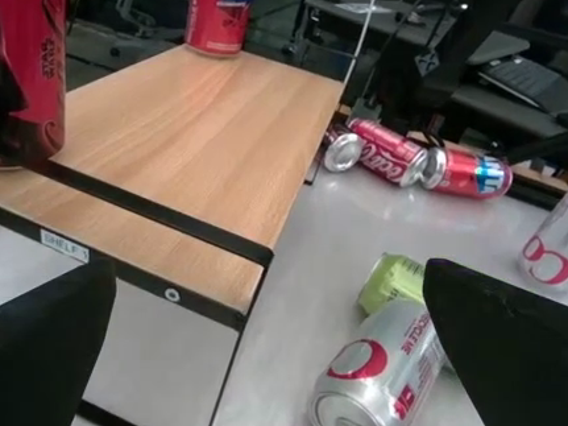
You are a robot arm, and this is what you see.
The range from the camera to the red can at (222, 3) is 0.449 meters.
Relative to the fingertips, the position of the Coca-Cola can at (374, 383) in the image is lower.
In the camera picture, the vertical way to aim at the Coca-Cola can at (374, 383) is down.
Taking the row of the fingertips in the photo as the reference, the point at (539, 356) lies below it.
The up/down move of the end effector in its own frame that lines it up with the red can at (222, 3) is 0.098 meters up.
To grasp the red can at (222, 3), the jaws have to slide left.
